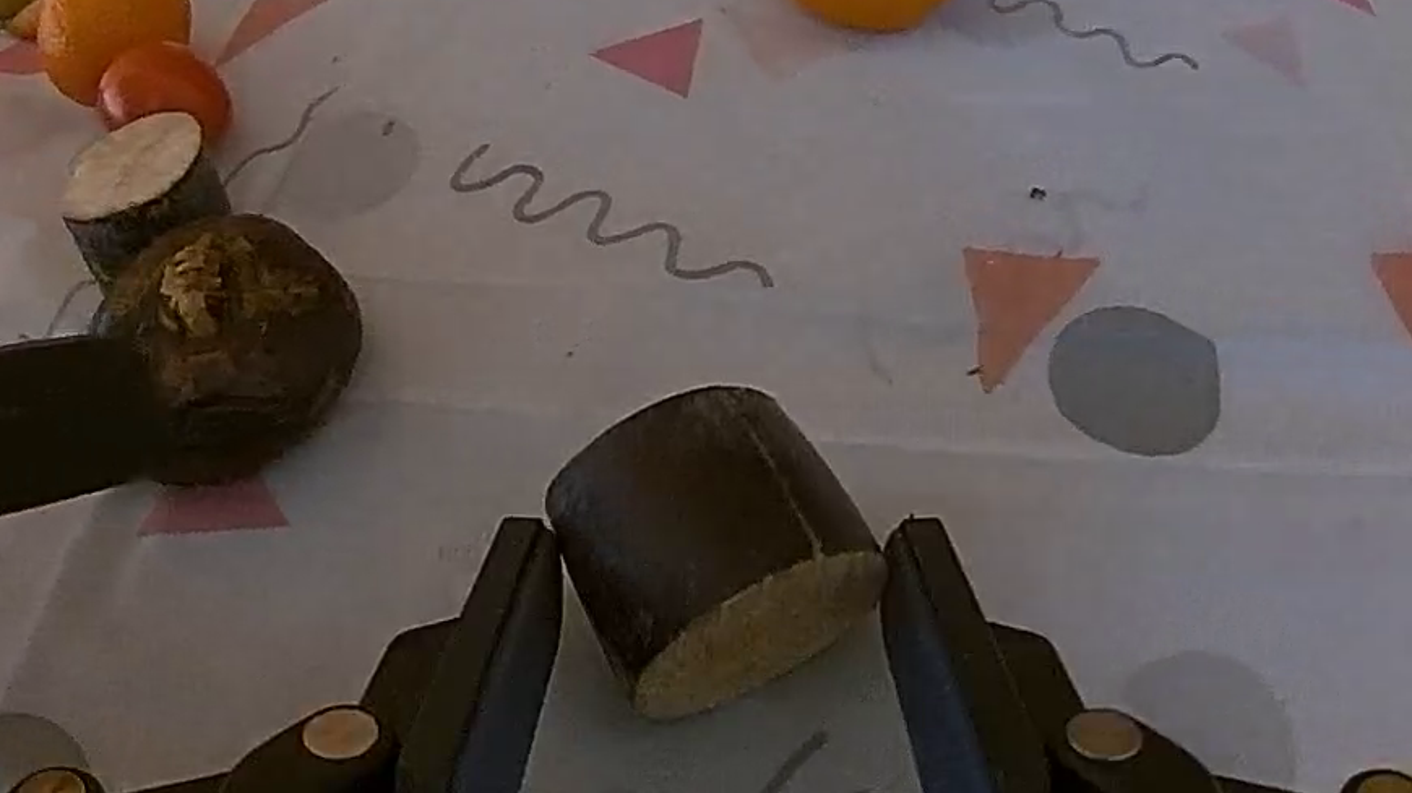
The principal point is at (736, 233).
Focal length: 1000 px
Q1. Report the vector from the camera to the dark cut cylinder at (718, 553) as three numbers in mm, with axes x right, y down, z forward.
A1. (0, 29, 102)

